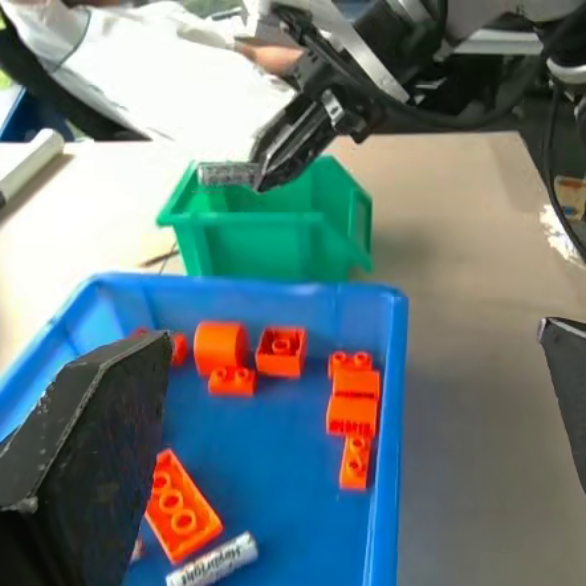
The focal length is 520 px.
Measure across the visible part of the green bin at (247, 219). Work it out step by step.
Actual size ~ 17.3 cm
Endpoints: (158, 222), (370, 217)
Apparent size = sqrt((370 - 158)**2 + (222 - 217)**2) = 212 px
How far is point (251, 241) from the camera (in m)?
0.387
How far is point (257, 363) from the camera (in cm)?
33.5
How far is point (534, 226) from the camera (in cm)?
47.7
